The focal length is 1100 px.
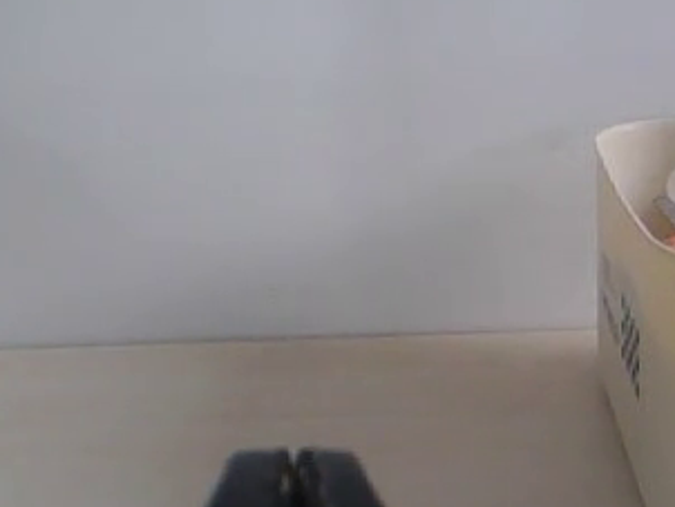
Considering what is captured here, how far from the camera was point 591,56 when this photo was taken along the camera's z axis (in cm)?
61.7

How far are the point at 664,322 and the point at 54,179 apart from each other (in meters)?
0.35

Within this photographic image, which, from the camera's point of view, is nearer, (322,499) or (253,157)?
(322,499)

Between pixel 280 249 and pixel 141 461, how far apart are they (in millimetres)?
160

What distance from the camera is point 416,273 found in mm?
665

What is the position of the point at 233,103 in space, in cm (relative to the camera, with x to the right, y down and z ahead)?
(-5.9, -8.4, 61.5)

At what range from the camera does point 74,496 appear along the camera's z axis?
0.52 metres

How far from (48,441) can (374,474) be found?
0.17 metres

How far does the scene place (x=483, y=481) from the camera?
1.753 ft

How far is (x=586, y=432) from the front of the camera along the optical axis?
57.7cm

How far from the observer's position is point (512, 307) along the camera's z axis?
2.226 ft

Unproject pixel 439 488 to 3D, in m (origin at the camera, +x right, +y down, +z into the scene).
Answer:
(0.048, 0.112, 0.529)

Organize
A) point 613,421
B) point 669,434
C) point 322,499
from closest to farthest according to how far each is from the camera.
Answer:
point 322,499 → point 669,434 → point 613,421

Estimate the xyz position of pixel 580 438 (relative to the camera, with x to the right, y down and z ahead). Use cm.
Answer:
(12.3, 9.5, 57.0)

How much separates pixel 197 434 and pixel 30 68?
22.1 cm

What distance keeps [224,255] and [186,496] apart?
0.17 m

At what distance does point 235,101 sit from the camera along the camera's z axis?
2.015 feet

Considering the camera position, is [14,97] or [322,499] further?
[14,97]

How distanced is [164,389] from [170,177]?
0.399 ft

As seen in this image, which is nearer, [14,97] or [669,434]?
[669,434]

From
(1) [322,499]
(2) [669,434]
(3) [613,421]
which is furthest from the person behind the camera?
(3) [613,421]

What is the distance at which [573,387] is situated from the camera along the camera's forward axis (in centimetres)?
62.0

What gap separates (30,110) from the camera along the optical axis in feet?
2.00
